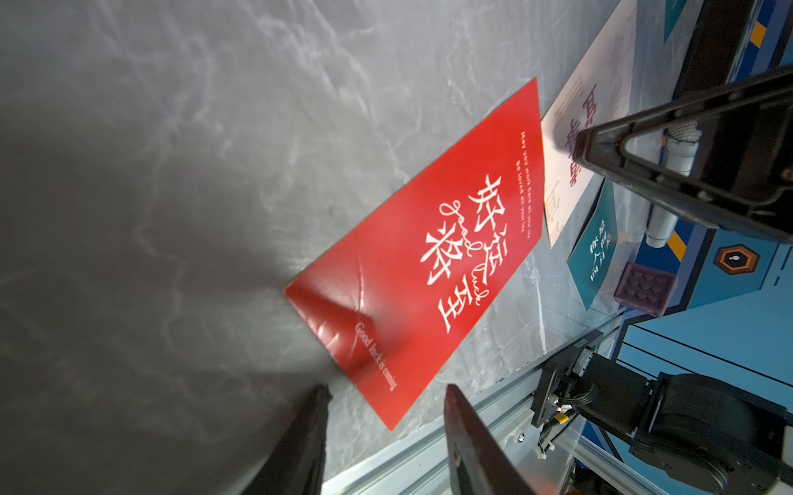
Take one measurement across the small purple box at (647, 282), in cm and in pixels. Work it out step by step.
Physical span ≈ 5.9 cm
Endpoints: (638, 309), (653, 268)
Apparent span = √((653 − 638)² + (309 − 268)²) = 44 px
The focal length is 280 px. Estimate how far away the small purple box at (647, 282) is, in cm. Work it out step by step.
Depth = focal length × physical span ÷ apparent span = 280 × 5.9 ÷ 44 = 37.5 cm
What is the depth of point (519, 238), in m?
0.160
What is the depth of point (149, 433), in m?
0.064
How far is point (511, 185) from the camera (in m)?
0.138
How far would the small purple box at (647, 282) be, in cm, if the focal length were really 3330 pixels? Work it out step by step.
Depth = focal length × physical span ÷ apparent span = 3330 × 5.9 ÷ 44 = 446.5 cm
